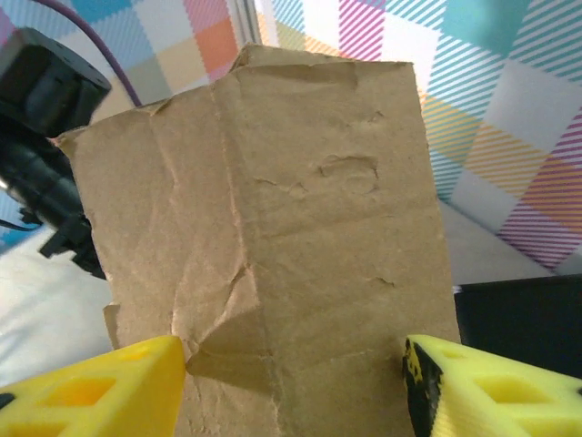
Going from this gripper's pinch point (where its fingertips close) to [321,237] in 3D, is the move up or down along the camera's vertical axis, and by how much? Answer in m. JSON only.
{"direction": "up", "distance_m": 0.031}

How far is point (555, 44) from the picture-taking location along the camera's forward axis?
0.347 metres

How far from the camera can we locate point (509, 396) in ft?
0.234

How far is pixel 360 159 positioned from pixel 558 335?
1.434ft

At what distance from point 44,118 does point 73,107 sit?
0.022 meters

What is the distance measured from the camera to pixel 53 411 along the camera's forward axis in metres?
0.060

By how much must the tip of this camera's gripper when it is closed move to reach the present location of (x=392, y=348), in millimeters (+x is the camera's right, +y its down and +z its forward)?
(27, 0, 3)

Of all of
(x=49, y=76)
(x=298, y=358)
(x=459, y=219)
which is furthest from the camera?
(x=459, y=219)

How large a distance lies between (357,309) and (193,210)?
5.0 cm

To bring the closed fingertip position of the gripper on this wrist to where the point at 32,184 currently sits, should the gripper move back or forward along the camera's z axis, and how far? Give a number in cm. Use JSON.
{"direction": "forward", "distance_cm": 18.9}

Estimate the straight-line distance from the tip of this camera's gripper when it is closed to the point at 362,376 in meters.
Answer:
0.019

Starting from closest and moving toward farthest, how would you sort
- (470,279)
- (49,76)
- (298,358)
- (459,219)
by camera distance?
(298,358), (49,76), (470,279), (459,219)

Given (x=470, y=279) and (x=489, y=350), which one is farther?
(x=470, y=279)

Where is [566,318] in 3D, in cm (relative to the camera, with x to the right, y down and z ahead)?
(31.8, 11.2, 40.2)

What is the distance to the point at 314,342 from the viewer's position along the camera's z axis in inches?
3.52

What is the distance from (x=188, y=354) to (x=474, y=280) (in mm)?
509

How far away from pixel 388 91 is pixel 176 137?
5.8 cm

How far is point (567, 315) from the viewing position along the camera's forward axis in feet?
1.326

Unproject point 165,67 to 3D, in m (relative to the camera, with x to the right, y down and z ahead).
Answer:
(-0.240, -0.299, 0.700)

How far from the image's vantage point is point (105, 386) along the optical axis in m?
0.071

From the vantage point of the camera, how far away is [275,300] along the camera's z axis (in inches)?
3.41

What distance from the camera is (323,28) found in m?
0.592

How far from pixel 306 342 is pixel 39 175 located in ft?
0.945

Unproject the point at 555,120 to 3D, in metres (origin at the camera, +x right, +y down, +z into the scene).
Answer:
(0.294, -0.109, 0.388)

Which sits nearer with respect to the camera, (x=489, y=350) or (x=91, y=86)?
(x=91, y=86)

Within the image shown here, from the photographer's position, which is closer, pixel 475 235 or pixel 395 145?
pixel 395 145

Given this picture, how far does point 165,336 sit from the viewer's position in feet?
0.291
